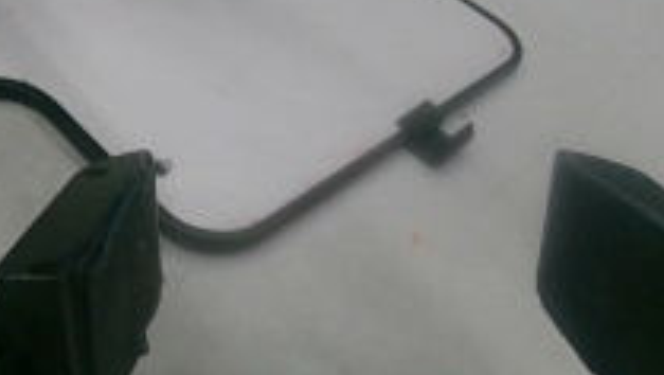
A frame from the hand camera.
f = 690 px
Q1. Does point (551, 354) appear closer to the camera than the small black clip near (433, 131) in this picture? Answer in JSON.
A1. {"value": true}

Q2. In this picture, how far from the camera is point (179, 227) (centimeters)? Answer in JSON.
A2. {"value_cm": 16.5}

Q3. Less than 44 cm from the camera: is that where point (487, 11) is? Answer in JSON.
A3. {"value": true}

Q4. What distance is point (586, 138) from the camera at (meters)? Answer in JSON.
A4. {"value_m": 0.237}

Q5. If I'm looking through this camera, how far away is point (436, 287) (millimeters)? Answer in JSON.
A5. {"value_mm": 178}

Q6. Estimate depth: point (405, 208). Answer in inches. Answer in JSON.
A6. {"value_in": 7.6}

